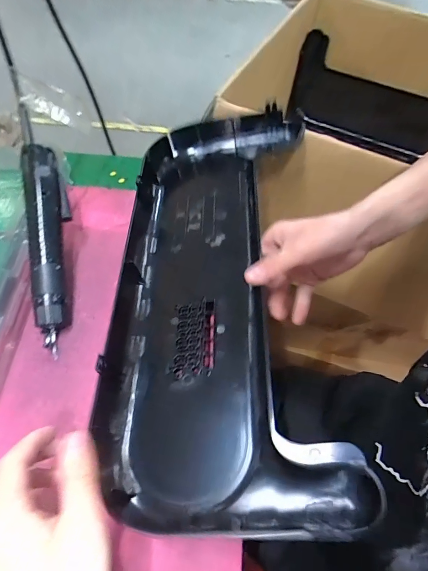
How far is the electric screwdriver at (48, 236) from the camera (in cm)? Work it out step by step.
Opposite edges: (37, 144), (55, 354)
Real span across the line of sight ≈ 22.3 cm
Span in the image = √((55 - 37)² + (354 - 144)²) = 211 px
Focal length ≈ 350 px
Depth = focal length · real span / span in the image = 350 · 22.3 / 211 = 37.0 cm
